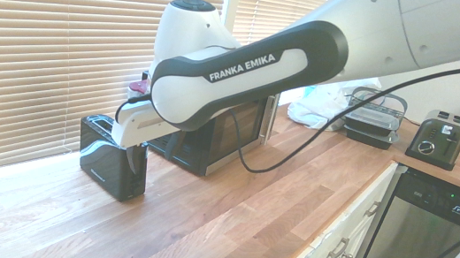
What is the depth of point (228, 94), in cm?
41.5
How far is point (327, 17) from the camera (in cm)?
35.4
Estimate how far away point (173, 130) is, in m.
0.68
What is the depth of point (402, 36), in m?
0.33
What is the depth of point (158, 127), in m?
0.65
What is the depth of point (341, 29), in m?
0.35
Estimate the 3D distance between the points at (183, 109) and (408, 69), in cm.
25.2
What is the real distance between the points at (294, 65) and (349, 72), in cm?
5.8
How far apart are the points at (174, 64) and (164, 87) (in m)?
0.03
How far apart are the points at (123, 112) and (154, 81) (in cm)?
13.5
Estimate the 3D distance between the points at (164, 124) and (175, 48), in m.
0.17
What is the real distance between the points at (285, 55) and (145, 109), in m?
0.29
